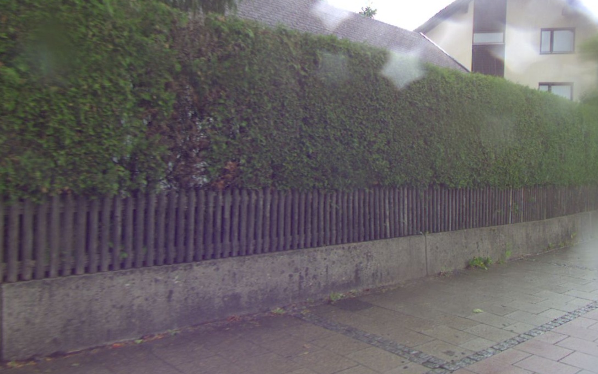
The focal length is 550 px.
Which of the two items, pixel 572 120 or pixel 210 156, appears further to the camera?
pixel 572 120

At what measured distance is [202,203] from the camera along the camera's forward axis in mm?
4561

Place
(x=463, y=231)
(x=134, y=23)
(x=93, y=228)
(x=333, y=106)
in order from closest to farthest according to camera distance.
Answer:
(x=134, y=23)
(x=93, y=228)
(x=333, y=106)
(x=463, y=231)

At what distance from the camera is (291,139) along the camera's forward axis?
516 cm

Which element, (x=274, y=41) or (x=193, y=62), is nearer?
(x=193, y=62)

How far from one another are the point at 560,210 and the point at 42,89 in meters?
9.07

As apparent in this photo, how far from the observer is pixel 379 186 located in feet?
20.7

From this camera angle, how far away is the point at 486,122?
756 cm

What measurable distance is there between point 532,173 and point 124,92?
689 cm

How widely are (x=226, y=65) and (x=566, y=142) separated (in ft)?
24.1

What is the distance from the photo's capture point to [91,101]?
149 inches

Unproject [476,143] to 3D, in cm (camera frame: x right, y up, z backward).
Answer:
(240, 57, -740)

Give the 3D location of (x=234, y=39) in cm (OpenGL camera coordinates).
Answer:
(-56, 122, -469)

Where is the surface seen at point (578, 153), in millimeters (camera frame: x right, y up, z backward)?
(5266, 606, -10338)

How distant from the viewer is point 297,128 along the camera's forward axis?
17.1 feet

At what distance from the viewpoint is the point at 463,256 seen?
7.28 m

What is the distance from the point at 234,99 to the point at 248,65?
333mm

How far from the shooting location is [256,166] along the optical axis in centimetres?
487

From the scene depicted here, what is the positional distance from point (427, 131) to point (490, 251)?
223 centimetres

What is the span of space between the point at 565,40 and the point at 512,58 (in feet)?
18.1

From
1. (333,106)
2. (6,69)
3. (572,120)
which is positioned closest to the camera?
(6,69)

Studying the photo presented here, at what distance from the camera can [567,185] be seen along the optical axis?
10.1 meters
